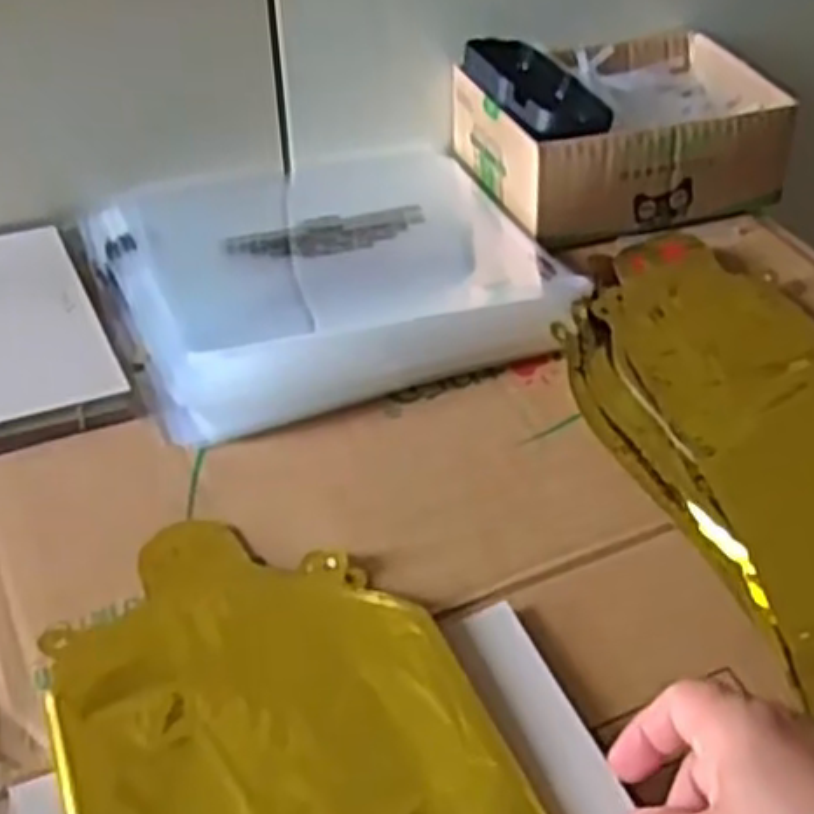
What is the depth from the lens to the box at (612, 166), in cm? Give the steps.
Edge pixels: (454, 156), (798, 103)
Real span across the line of sight: about 22.4 cm
Apparent span = sqrt((798 - 454)^2 + (156 - 103)^2) = 348 px
Focal length: about 1170 px
Distance from the camera = focal length * real span / apparent span = 1170 * 22.4 / 348 = 75.3 cm
